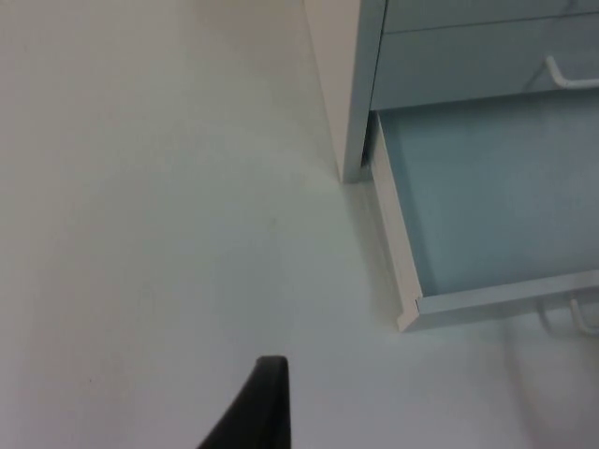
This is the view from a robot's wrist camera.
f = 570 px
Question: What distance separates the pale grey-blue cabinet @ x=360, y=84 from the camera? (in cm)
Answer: 40.2 centimeters

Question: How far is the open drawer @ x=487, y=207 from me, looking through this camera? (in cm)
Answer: 49.4 centimeters

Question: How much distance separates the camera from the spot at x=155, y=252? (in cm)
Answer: 48.6 centimeters

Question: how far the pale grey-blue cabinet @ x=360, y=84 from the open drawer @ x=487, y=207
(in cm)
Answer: 17.0 centimeters

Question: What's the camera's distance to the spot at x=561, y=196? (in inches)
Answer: 19.9 inches

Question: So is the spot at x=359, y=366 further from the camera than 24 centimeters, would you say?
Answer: Yes

